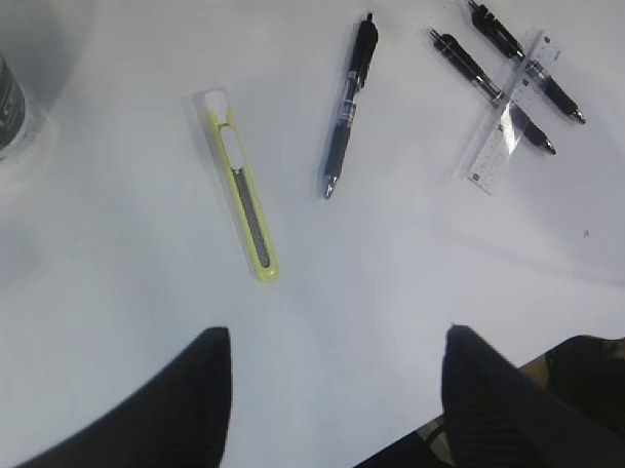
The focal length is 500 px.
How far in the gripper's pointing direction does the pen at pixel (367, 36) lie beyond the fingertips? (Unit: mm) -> Still 301 millimetres.
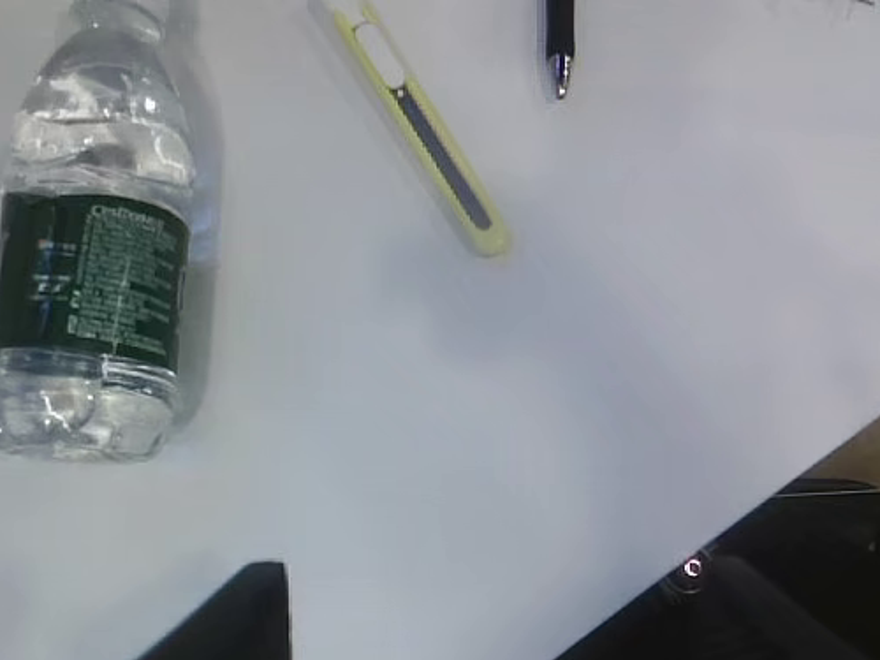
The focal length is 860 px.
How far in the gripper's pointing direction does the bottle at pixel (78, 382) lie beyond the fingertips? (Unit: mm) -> Still 153 millimetres.
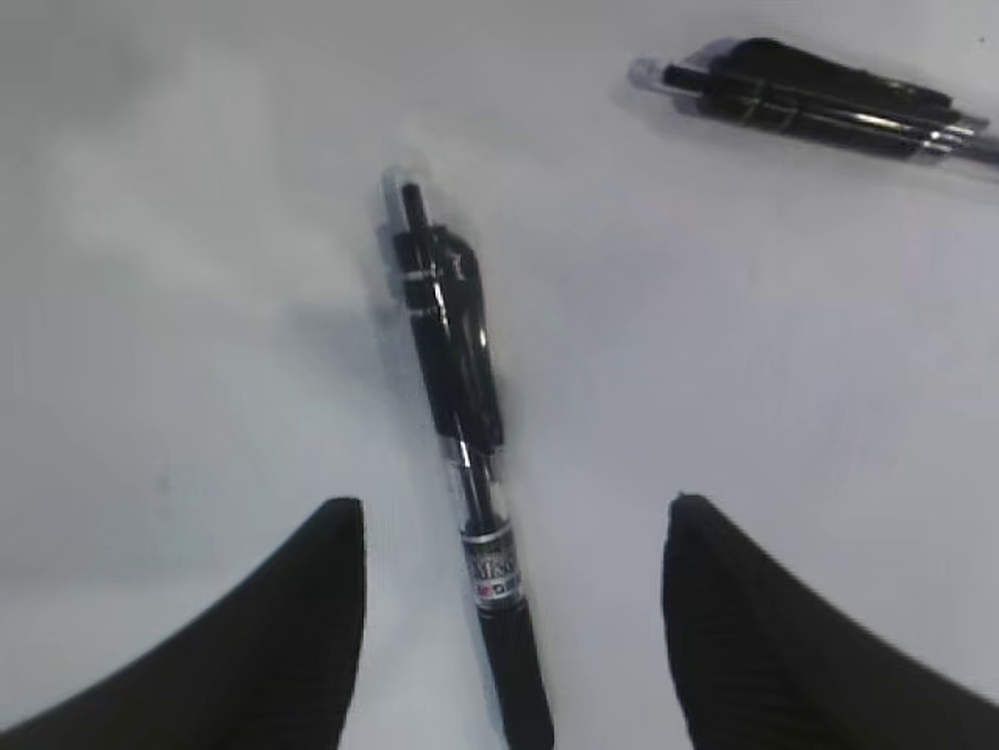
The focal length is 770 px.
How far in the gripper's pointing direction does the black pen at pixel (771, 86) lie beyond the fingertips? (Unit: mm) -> Still 54 millimetres.
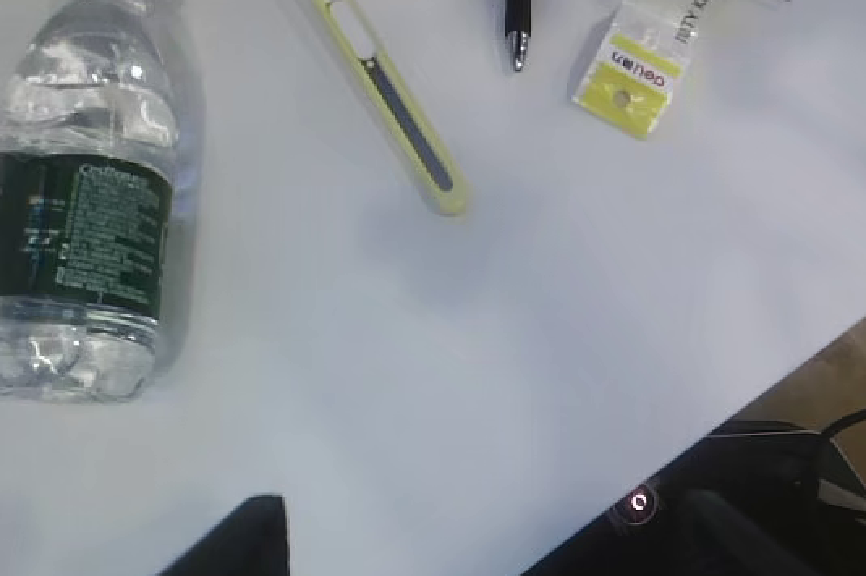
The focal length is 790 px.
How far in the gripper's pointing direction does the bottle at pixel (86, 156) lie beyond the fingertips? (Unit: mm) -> Still 180 millimetres.
